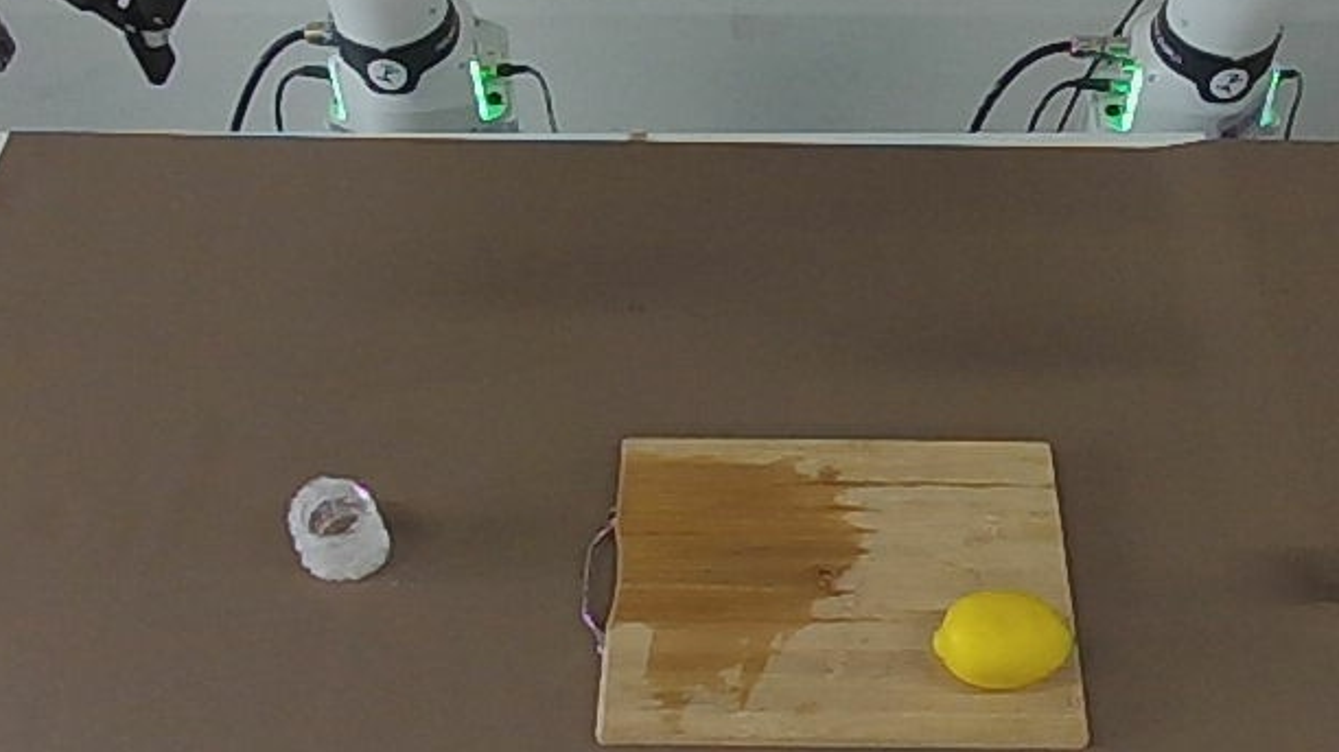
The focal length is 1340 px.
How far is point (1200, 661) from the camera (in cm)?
94.4
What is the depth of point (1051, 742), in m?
0.900
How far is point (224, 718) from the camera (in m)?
0.910
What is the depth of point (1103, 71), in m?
1.445
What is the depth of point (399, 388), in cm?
107.4
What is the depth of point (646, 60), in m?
1.975
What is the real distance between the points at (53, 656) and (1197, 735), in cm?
79.3
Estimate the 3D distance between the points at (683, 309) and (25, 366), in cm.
53.1
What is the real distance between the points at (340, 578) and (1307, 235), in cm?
84.7
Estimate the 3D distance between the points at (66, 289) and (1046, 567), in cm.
84.0
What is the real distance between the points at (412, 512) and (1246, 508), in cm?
62.9
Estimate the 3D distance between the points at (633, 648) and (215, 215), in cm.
57.7
